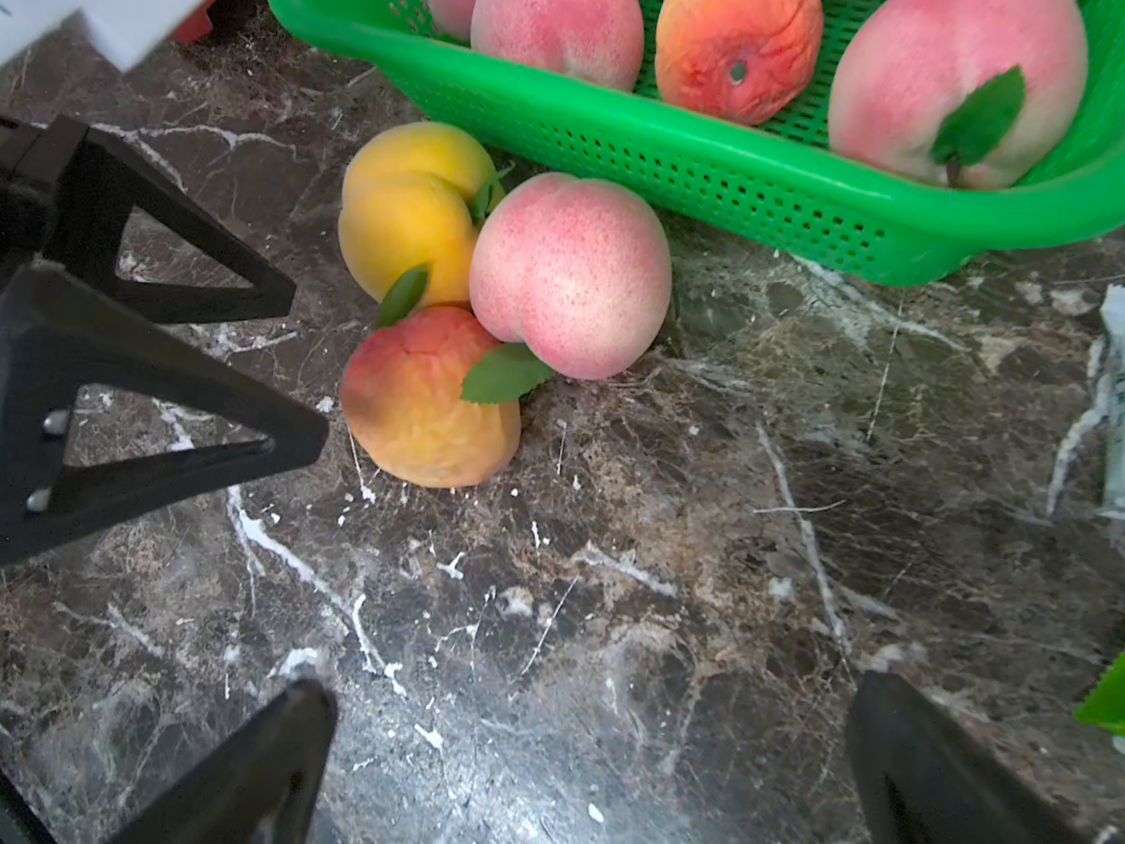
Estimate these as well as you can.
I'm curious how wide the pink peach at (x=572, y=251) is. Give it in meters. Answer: 0.077 m
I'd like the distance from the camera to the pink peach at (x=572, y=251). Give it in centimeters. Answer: 20.0 cm
